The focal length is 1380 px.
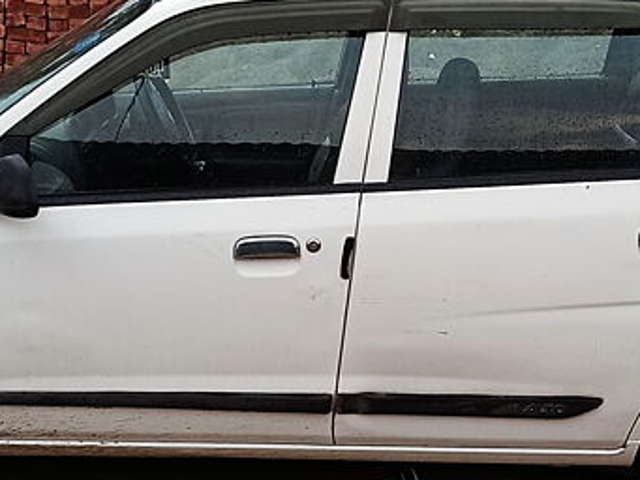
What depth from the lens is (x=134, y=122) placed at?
3991mm

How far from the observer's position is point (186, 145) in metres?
3.98

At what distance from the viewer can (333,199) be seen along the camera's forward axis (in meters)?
3.90

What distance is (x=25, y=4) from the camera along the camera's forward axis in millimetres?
8659

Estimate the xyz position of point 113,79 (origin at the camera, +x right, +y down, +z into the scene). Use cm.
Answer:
(-59, -46, 398)

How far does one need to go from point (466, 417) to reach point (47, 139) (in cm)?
145

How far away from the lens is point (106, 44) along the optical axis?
158 inches

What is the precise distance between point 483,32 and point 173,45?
0.89 m

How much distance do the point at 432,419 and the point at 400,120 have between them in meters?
0.88

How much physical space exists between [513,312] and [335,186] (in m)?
0.62

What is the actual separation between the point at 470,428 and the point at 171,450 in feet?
2.93

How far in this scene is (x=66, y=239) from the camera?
3.89 metres

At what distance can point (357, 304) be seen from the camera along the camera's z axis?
12.8 feet

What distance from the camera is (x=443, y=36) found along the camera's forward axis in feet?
13.1

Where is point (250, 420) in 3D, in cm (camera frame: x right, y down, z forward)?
(-20, 53, 405)

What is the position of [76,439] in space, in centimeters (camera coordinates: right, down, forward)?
(-73, 60, 413)

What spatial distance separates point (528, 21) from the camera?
157 inches

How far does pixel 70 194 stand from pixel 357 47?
3.02ft
